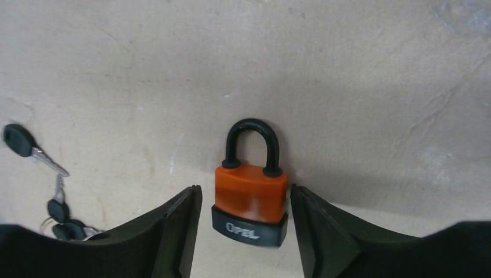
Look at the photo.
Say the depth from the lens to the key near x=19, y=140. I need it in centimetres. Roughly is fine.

~21 centimetres

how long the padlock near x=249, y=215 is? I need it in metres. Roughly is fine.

~0.07 metres

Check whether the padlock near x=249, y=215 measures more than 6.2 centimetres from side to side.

no

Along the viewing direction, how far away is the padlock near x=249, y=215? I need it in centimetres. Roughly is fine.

~14 centimetres

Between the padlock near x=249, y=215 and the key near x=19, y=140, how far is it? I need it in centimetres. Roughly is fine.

~21 centimetres

